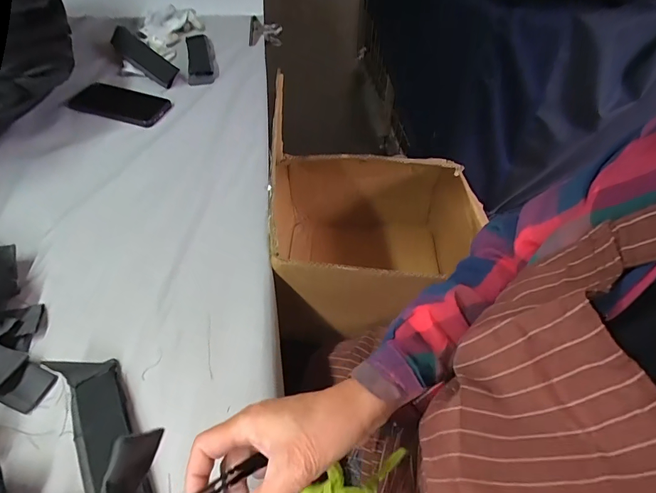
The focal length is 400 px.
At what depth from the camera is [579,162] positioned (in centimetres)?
99.5

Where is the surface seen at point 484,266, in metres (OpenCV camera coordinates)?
(0.136, 0.018, 0.346)

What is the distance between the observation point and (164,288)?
19.59 inches

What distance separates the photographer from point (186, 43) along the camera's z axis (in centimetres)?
82.3

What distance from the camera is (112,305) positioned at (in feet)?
1.566

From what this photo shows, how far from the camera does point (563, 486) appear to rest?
17.3 cm

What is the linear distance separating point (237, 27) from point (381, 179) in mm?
463

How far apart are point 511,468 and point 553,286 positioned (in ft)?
0.315

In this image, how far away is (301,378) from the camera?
553mm

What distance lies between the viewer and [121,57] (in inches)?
31.92

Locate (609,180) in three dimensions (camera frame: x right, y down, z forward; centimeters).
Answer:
(16.5, -3.9, 23.5)

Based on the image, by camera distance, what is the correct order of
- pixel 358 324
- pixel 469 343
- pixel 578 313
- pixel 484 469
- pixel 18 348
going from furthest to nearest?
pixel 358 324, pixel 18 348, pixel 469 343, pixel 484 469, pixel 578 313

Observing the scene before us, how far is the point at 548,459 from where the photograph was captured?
0.611ft

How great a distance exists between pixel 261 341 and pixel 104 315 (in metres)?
0.190

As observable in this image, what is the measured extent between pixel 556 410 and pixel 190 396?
1.104 ft

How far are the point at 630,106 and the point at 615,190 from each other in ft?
2.978

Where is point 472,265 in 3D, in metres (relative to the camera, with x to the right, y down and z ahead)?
(0.127, 0.017, 0.351)

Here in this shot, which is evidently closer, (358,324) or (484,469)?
(484,469)

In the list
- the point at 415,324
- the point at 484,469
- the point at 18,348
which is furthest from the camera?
the point at 18,348

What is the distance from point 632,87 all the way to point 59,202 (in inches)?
47.13

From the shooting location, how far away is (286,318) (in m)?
0.590

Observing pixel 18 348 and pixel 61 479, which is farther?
pixel 18 348

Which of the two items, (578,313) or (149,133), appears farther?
(149,133)
